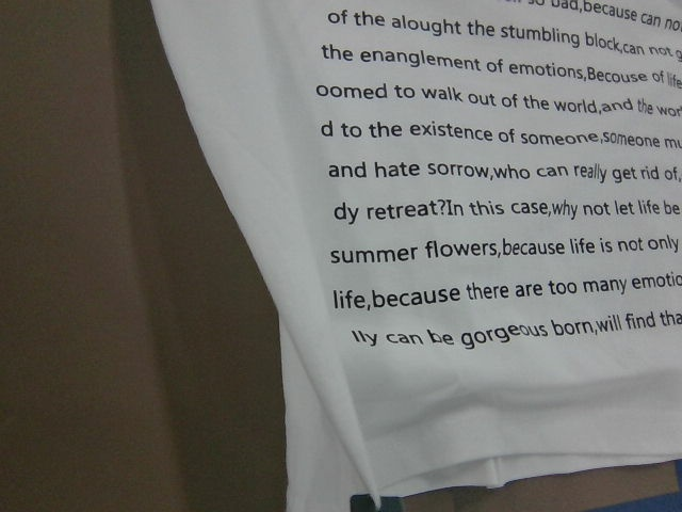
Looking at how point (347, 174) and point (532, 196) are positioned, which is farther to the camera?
point (532, 196)

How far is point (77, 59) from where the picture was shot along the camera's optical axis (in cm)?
23.1

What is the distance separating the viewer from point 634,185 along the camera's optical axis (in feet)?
0.977

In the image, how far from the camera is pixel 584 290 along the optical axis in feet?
0.888

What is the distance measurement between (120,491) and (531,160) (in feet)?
0.853

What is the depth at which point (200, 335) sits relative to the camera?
0.720 feet

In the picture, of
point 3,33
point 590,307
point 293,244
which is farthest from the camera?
point 590,307

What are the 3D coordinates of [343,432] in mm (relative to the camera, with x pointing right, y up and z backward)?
(1, -58, -167)

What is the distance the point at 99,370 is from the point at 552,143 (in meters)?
0.264

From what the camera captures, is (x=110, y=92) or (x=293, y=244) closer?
(x=293, y=244)

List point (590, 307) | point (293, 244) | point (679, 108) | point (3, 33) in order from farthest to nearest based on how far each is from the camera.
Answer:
1. point (679, 108)
2. point (590, 307)
3. point (3, 33)
4. point (293, 244)

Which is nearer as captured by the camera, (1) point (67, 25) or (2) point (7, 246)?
(2) point (7, 246)

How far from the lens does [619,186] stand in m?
0.294

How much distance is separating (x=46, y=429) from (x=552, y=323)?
0.239 meters

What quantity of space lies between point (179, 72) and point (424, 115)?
12.6 centimetres

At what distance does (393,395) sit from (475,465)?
0.176ft

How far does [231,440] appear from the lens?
0.701 feet

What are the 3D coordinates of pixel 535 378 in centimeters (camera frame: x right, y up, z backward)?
(9.5, -5.8, -24.2)

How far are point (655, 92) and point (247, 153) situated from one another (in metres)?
0.271

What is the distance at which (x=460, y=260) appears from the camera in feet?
0.833

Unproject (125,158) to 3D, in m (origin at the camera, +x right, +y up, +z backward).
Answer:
(-0.099, 0.046, -0.227)

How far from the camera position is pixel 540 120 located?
0.290 m

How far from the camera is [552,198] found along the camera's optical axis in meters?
0.278
